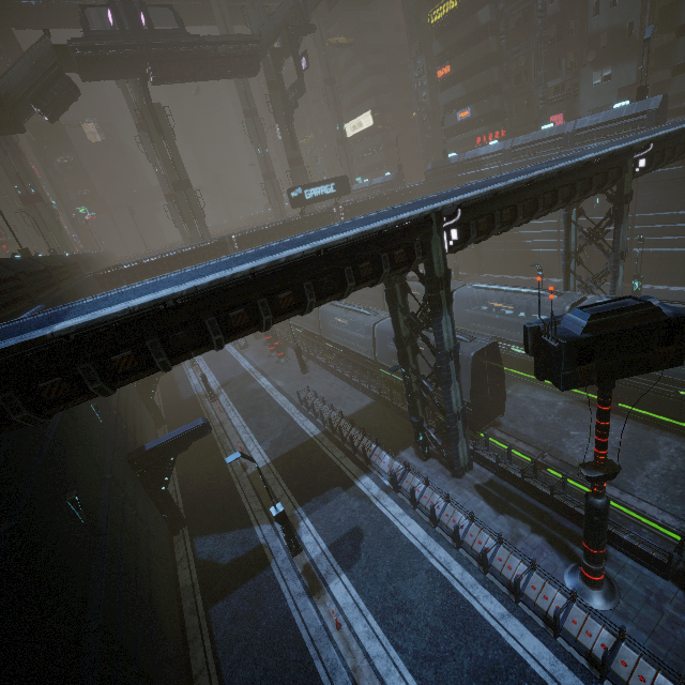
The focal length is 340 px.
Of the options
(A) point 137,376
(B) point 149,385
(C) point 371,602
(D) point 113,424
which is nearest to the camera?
(A) point 137,376

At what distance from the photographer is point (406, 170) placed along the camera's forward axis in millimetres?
68812

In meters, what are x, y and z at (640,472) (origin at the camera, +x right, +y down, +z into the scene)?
(13.28, 5.79, 15.26)

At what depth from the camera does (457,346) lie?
13703 mm

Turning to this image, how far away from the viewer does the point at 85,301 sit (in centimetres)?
950

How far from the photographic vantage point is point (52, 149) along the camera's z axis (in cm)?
7938

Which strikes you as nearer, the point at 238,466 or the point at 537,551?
the point at 537,551

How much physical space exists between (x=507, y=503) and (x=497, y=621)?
178 inches

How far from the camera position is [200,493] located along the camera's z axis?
1916 centimetres

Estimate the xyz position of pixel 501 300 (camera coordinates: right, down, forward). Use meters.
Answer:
(10.99, -2.92, 23.67)

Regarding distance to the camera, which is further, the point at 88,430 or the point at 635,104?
the point at 635,104

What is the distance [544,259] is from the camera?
36.1m

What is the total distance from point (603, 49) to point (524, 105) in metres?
8.84

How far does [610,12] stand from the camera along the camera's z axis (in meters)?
33.6

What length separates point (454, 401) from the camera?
1441 centimetres

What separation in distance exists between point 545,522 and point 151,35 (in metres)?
48.3

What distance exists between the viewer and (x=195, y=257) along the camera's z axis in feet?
114

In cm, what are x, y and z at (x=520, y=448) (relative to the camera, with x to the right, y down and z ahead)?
(890, 532, 1711)

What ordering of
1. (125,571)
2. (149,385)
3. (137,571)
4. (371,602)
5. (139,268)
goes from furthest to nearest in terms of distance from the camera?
1. (139,268)
2. (149,385)
3. (371,602)
4. (137,571)
5. (125,571)

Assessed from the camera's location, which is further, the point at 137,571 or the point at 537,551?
the point at 537,551

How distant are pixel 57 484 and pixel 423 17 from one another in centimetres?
6644

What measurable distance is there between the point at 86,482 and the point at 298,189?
33.0 metres

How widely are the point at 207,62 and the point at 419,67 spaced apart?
3251cm
